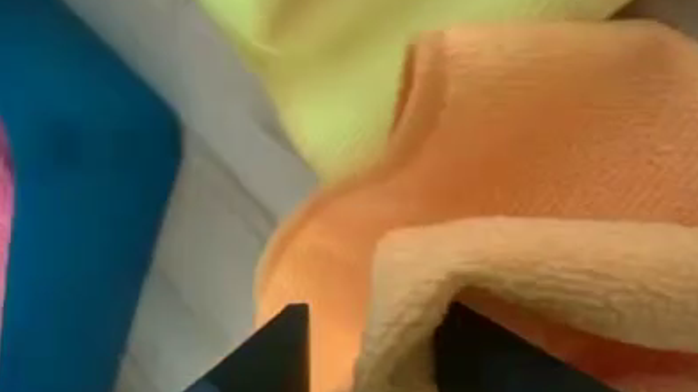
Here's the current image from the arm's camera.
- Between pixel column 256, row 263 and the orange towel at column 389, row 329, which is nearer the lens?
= orange towel at column 389, row 329
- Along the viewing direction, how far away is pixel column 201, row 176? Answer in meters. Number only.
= 0.216
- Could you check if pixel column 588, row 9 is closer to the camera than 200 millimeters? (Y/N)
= Y
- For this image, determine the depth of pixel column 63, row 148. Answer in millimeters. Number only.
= 177
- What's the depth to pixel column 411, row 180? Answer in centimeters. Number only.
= 12.4
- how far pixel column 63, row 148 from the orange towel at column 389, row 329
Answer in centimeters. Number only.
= 13.6
